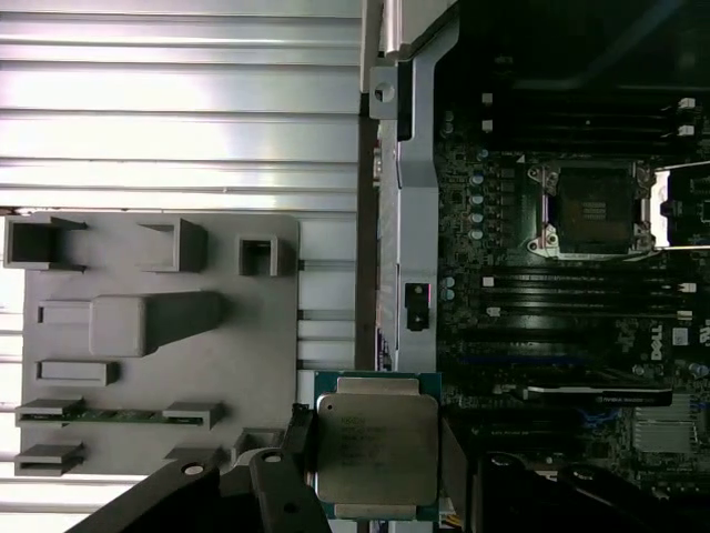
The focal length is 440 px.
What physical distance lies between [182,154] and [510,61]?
256 millimetres

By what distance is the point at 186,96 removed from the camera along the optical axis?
0.355 meters

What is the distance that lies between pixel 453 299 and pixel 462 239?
1.81 inches

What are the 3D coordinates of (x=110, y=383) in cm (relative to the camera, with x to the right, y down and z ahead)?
(-19.2, 8.6, 34.5)

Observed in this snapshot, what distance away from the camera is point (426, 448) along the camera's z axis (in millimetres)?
150

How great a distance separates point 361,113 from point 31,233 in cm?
26.2

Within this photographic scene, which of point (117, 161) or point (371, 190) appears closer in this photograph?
point (371, 190)

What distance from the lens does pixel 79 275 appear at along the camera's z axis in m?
0.346

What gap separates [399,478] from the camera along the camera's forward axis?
5.90 inches

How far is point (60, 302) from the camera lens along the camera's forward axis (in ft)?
1.103

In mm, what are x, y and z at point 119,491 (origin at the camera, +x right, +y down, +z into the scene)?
(-188, 174, 349)

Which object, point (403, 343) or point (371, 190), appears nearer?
point (403, 343)

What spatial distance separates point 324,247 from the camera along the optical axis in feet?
1.156

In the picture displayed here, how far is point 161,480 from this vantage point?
0.310ft

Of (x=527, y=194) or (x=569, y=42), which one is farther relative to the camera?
(x=527, y=194)

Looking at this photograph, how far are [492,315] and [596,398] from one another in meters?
0.084

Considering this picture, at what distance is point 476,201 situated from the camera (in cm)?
32.7

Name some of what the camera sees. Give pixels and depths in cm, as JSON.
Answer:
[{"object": "thin square silver-grey cpu", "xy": [375, 431], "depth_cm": 15.1}]
